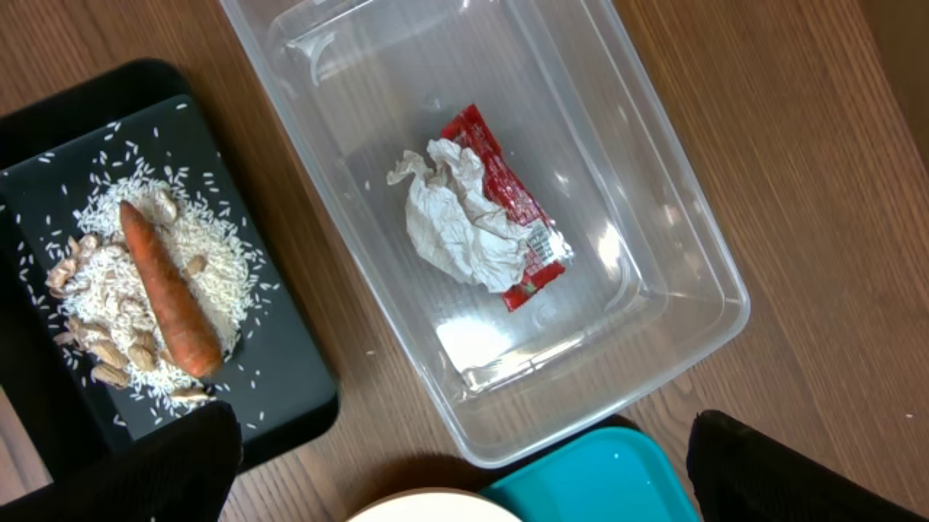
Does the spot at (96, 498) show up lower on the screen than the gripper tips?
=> Yes
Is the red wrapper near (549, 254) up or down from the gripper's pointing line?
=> Down
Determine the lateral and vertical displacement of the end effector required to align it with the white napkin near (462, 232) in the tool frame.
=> 0.2 centimetres to the left, then 4.1 centimetres down
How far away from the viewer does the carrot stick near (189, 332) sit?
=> 31.4 centimetres
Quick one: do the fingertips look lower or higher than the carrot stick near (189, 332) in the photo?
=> Lower
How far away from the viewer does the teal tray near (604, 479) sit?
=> 37.1 centimetres
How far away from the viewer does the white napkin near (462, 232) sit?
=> 29.4 centimetres
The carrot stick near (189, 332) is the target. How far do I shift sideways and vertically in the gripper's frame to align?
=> 18.6 centimetres to the left, then 10.9 centimetres down
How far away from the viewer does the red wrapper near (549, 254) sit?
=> 30.3 centimetres
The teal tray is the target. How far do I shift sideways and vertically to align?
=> 11.0 centimetres to the right, then 24.5 centimetres down
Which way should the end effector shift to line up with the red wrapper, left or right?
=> Right
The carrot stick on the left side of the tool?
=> Yes
